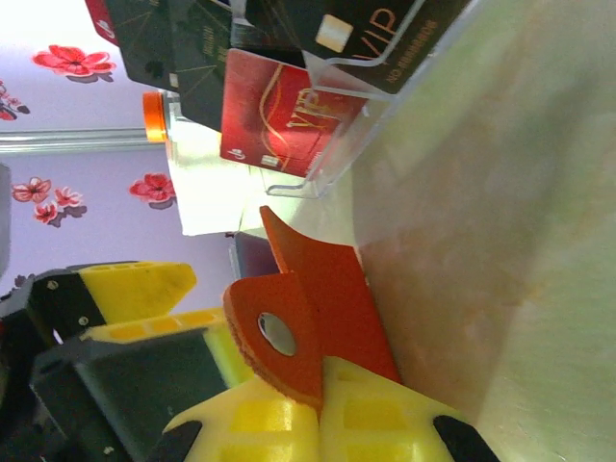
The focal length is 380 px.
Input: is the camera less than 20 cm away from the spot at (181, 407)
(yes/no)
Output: yes
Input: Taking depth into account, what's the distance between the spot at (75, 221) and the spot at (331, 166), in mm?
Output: about 748 mm
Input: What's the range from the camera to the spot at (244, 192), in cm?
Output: about 49.0 cm
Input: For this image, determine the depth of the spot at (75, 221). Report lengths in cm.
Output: about 75.7 cm
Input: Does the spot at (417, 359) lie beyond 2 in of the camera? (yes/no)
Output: yes
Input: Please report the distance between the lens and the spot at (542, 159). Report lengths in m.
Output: about 0.078 m
